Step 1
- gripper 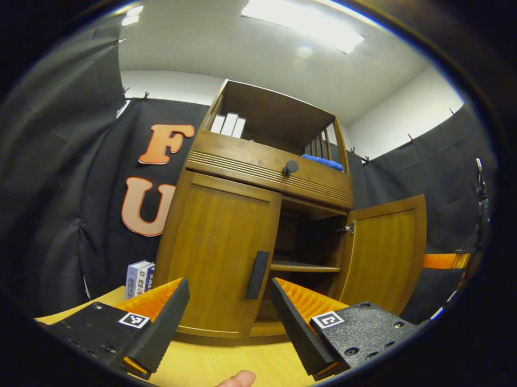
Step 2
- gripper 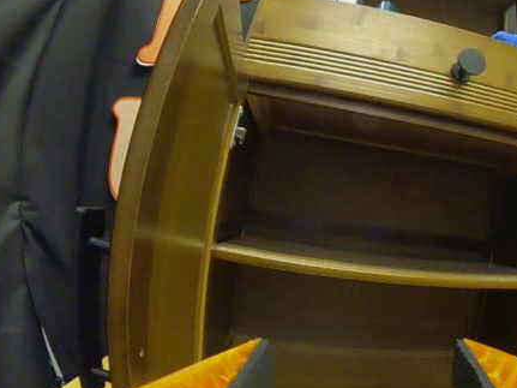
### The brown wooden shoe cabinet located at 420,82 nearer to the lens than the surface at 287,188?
yes

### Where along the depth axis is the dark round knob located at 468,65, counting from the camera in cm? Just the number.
38

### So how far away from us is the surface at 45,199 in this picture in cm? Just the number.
90

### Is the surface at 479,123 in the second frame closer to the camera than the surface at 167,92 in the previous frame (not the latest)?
yes

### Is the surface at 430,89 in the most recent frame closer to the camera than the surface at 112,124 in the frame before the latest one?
yes

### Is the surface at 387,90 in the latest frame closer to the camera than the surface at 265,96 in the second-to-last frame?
yes

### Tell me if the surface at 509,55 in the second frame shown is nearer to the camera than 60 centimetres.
yes

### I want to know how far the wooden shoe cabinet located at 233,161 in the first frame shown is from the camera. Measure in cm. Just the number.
45

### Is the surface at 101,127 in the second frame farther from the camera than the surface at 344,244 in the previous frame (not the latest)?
yes

